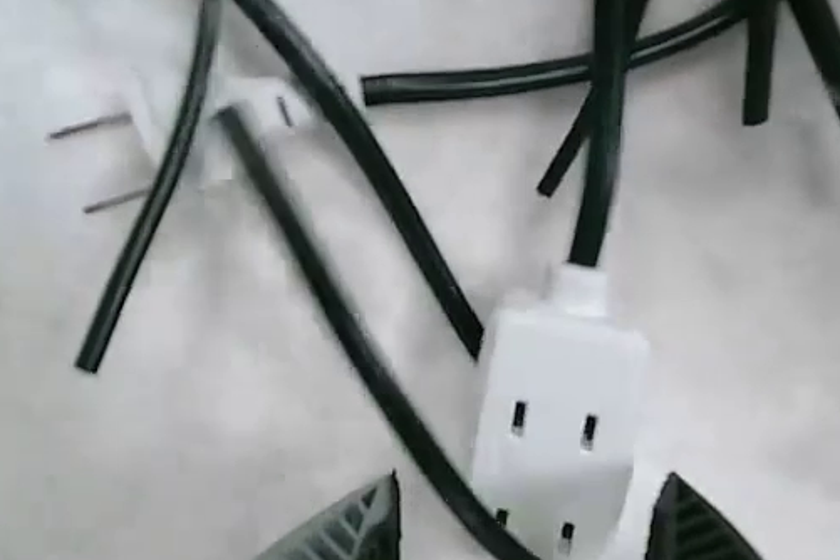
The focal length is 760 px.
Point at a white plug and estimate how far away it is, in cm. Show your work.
Pixel: (564, 371)
Edges: (537, 553), (576, 266)
Apparent size = sqrt((576 - 537)^2 + (553 - 266)^2) = 290 px
Actual size ≈ 5.1 cm
Distance = focal length * actual size / apparent size = 760 * 5.1 / 290 = 13.4 cm
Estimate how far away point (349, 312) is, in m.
0.139
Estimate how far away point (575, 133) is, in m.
0.127
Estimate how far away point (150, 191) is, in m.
0.132
